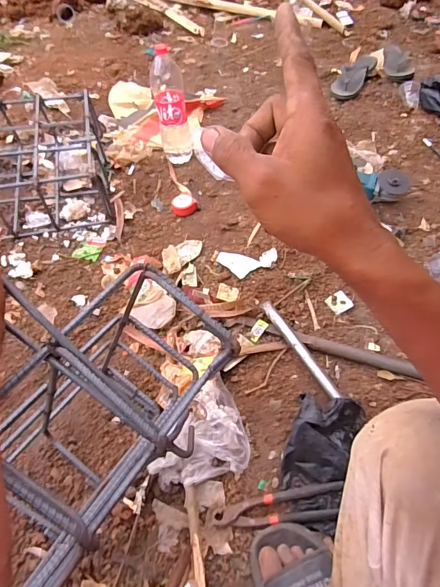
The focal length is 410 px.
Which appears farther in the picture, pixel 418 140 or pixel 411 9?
pixel 411 9

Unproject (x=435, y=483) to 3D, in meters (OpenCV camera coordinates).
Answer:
(0.147, 0.130, 0.275)

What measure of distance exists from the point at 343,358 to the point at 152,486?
43.3cm

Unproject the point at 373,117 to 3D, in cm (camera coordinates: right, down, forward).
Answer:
(51.9, -59.3, 134.0)

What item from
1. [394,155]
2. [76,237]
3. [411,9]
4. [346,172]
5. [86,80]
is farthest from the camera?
[411,9]

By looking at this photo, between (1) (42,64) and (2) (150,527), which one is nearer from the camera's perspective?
(2) (150,527)

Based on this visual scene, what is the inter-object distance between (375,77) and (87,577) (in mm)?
1661

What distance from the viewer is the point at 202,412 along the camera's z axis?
76.3 centimetres

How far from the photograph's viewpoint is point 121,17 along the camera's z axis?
176.1 centimetres

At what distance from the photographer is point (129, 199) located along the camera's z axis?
1.160 m

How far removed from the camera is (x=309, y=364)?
31.09 inches

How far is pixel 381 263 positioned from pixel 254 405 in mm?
602

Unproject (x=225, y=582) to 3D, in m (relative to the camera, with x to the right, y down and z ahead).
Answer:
(0.010, 0.432, 0.626)

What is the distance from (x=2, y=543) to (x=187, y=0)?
2.261m

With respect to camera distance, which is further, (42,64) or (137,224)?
(42,64)

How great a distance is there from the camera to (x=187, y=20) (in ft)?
5.958

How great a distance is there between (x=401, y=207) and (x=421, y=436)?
925mm

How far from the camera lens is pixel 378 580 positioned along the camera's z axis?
1.085 feet

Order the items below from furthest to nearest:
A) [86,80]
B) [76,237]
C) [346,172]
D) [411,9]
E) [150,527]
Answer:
1. [411,9]
2. [86,80]
3. [76,237]
4. [150,527]
5. [346,172]

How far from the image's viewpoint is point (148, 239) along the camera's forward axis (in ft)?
3.486

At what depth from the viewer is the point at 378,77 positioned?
1455 millimetres

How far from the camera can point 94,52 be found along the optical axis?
1.609 m

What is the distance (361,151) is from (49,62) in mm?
1203
